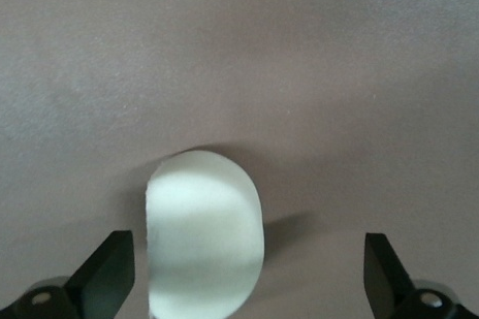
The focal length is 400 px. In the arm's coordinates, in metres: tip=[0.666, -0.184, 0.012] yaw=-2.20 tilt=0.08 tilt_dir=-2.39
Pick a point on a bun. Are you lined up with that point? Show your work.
Bun: at (204, 242)
Going straight down, the gripper lands at: (248, 256)
Offset right in the image ≈ -0.016 m
Offset up in the image ≈ 0.015 m
Image right, in the arm's axes = (cos(yaw), sin(yaw)) = (cos(-2.20), sin(-2.20)) = (-0.589, -0.808)
Image up, in the arm's axes = (-sin(yaw), cos(yaw)) = (0.808, -0.589)
Move = offset right × image right + offset up × image up = -0.016 × (-0.589, -0.808) + 0.015 × (0.808, -0.589) = (0.022, 0.004) m
Target = tip + move = (0.666, -0.184) + (0.022, 0.004) = (0.688, -0.180) m
Length of the move = √(0.022² + 0.004²) = 0.022 m
Lined up (within 0.02 m)? 0.022 ≥ 0.02, so no
